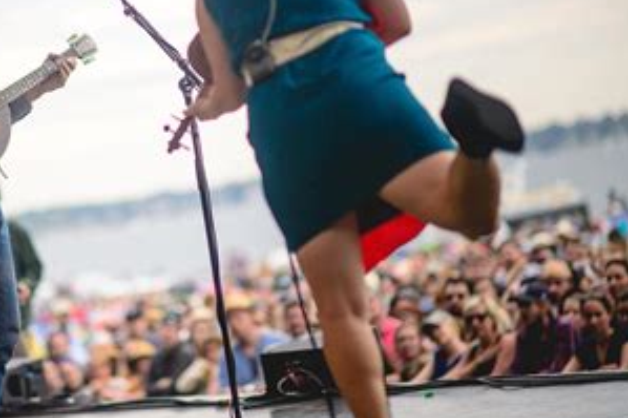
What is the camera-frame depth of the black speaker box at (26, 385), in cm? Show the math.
Edge pixels: (23, 357), (23, 405)
Real size across the view ≈ 28.0 cm
Apparent size = 405 − 357 = 48 px
Focal length ≈ 1450 px
Depth = focal length × real size ÷ apparent size = 1450 × 28.0 ÷ 48 = 845.8 cm
